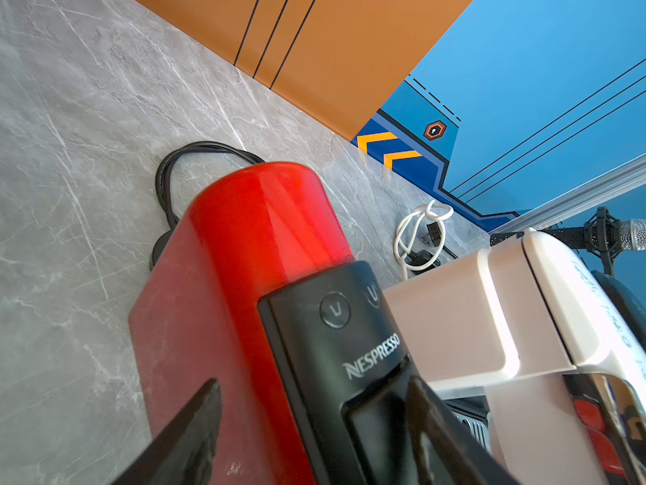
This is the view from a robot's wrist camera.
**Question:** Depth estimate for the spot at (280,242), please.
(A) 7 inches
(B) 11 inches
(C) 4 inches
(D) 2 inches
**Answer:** (C)

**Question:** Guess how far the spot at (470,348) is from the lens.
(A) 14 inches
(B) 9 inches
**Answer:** (B)

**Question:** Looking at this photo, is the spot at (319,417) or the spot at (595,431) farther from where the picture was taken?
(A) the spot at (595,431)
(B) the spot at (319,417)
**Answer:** (A)

